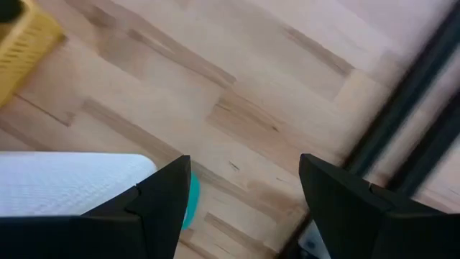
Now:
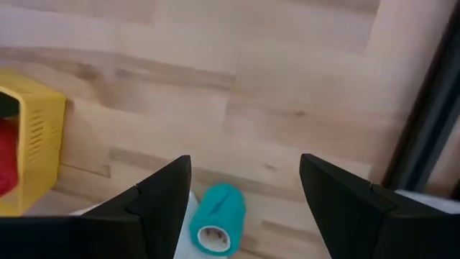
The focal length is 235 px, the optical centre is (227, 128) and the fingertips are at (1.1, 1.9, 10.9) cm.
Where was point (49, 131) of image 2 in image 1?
[29, 53]
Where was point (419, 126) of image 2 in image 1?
[350, 164]
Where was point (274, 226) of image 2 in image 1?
[215, 220]
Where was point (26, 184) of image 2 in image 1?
out of view
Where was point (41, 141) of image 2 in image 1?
[15, 58]
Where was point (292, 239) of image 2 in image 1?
[227, 236]
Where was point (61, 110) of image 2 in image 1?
[51, 40]
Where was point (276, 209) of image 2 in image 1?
[224, 205]
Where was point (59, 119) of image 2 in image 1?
[43, 47]
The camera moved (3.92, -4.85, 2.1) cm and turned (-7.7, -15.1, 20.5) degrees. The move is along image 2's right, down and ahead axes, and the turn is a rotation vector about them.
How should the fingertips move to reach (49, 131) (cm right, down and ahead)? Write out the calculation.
Match in image 1: (29, 53)
Lens distortion: small
Without the rotation = (29, 53) rotated by (7.7, 15.1, -20.5) degrees = (97, 88)
Disparity in x = 97 - 49 = 48 px
Pixels from centre = 97 - 227 = -130 px
Depth = (focal length * move right - pixels from centre * move ahead) / disparity = (235 * 3.92 - (-130) * 2.1) / 48 = (921.2 - (-273)) / 48 = 1194.2 / 48 = 24.9 cm
Right of the camera: about -19.2 cm
Down from the camera: about 0.3 cm
Offset = (right, down, depth) - fingertips = (-19.2, 0.3, 24.9) - (1.1, 1.9, 10.9) = (-20.3, -1.6, 14.0) cm
Between the fingers? no
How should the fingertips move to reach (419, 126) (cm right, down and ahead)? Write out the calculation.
Match in image 1: (350, 164)
Lens distortion: small
Without the rotation = (350, 164) rotated by (7.7, 15.1, -20.5) degrees = (443, 69)
Disparity in y = 69 - 126 = -57 px
Pixels from centre = 69 - 128 = -59 px
Depth = (focal length * move down - pixels from centre * move ahead) / disparity = (235 * (-4.85) - (-59) * 2.1) / (-57) = (-1139.75 - (-123.9)) / (-57) = -1015.85 / (-57) = 17.8 cm
Right of the camera: about 14.7 cm
Down from the camera: about -0.1 cm
Offset = (right, down, depth) - fingertips = (14.7, -0.1, 17.8) - (1.1, 1.9, 10.9) = (13.6, -2.0, 6.9) cm
Between the fingers? no
